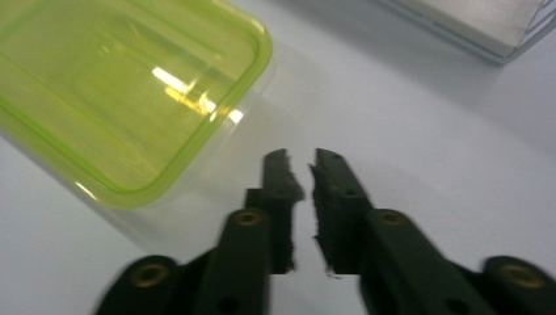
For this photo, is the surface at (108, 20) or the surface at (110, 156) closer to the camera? the surface at (110, 156)
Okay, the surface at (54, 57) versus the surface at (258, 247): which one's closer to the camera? the surface at (258, 247)
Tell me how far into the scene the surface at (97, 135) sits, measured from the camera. 6.9 inches
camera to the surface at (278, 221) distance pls 3.1 inches
